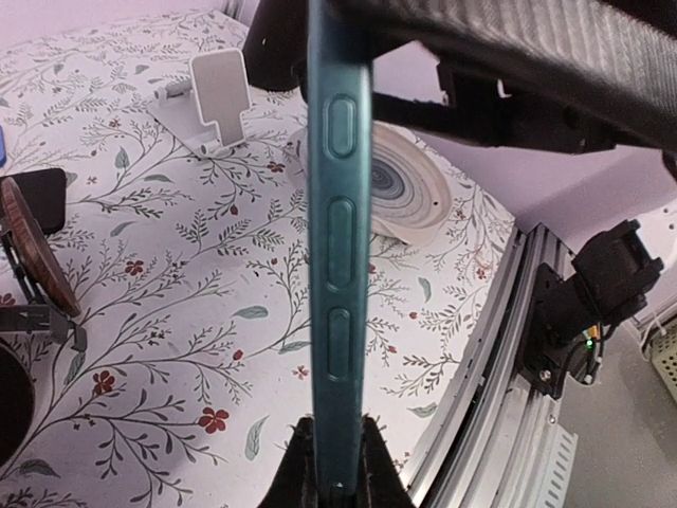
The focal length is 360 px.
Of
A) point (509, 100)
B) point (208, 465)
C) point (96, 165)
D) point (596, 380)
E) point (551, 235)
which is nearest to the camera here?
point (509, 100)

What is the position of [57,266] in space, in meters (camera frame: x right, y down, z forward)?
(-0.170, 0.011, 0.176)

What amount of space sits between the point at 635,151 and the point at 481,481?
0.495 m

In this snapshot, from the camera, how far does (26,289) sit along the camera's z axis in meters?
0.156

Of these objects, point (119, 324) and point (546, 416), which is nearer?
point (119, 324)

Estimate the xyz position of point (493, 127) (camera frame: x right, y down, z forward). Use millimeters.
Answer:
(63, -49, 130)

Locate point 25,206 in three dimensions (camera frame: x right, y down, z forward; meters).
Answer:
(-0.175, -0.024, 0.151)

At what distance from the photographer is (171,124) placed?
0.340m

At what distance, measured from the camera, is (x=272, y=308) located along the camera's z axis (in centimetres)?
26.2

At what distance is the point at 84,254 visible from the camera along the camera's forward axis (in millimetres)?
224

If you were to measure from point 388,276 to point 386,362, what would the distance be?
8.5 cm

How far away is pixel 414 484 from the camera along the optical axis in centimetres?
21.7

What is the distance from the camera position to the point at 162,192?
0.939 ft

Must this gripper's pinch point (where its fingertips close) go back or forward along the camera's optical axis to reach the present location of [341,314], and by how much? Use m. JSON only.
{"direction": "back", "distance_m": 0.037}

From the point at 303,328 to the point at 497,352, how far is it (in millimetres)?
198

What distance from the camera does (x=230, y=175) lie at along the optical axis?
0.330 meters

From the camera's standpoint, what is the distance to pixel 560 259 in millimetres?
484

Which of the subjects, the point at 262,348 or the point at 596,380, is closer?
the point at 262,348

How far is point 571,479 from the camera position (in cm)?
25.0

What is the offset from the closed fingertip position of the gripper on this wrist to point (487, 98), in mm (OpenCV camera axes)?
(60, -111, 33)

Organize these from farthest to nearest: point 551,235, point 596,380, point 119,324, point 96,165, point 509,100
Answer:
point 551,235
point 596,380
point 96,165
point 119,324
point 509,100

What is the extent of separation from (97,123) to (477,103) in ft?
1.174

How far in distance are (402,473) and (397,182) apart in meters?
0.305

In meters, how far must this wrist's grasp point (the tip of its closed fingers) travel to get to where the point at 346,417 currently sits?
0.037

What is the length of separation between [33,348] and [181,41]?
492mm

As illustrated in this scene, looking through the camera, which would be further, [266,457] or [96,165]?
[96,165]

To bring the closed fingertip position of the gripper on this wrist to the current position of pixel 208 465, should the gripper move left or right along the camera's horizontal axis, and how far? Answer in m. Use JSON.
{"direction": "left", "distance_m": 0.075}
